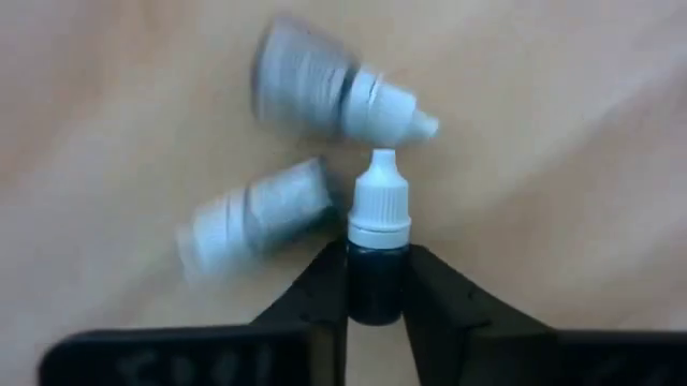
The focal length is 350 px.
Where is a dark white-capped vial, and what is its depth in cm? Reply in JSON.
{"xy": [378, 229], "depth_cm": 8.6}
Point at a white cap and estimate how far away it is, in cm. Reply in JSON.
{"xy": [381, 204], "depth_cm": 8.6}
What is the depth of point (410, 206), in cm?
10.8
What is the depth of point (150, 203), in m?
0.108
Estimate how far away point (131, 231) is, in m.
0.110
